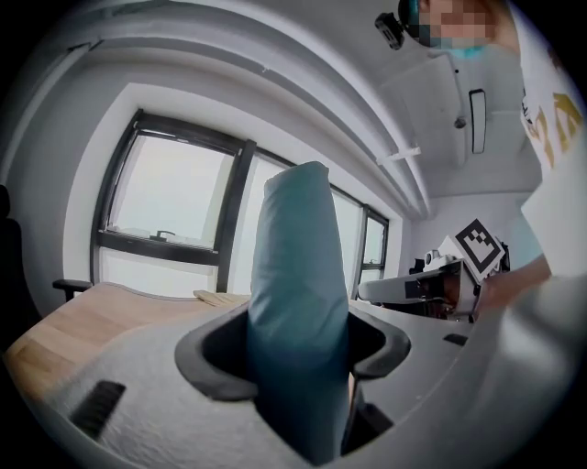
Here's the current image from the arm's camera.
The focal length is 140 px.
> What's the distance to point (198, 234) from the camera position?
Around 85.2 centimetres
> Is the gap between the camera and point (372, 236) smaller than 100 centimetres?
No
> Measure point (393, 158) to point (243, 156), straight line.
Around 135.1 centimetres
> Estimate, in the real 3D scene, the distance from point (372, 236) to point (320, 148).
Around 179.6 centimetres
